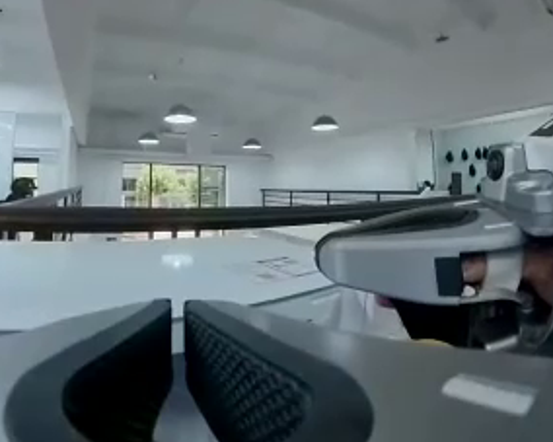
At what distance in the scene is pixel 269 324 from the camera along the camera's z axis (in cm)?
9.5

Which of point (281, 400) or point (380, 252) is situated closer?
point (281, 400)

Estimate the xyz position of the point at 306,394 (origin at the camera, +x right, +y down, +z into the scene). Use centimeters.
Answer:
(0.9, 3.9, 6.7)

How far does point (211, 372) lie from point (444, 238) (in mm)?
128

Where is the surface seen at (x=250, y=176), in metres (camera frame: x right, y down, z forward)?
(-0.392, -0.689, 4.571)

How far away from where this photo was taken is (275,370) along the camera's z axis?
0.246ft

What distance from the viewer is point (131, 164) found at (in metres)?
3.861

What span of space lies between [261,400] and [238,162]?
4564mm

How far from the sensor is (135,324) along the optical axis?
86 mm

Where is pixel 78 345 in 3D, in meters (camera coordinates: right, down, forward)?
(-0.051, 0.037, 0.068)

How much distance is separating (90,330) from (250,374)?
48mm

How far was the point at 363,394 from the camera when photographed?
64mm

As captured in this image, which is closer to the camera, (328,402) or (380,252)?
(328,402)

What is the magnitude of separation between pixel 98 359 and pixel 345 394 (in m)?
0.060

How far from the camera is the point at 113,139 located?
3725 millimetres

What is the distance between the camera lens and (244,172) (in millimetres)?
4543

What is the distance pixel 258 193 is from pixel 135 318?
455.8 centimetres

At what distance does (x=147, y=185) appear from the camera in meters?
3.960

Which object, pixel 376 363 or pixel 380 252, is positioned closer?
pixel 376 363

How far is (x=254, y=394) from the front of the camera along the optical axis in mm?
81
